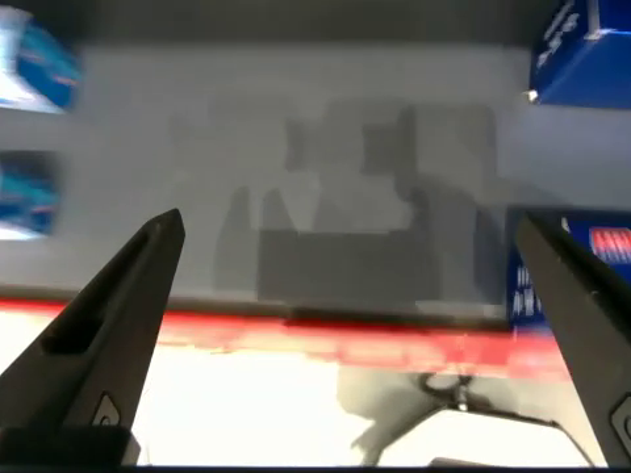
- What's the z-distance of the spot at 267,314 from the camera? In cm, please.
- 20.4 centimeters
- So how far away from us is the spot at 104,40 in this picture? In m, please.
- 0.235 meters
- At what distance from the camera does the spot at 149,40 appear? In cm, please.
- 23.3 centimeters
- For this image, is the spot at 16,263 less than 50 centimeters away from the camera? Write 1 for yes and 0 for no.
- 1
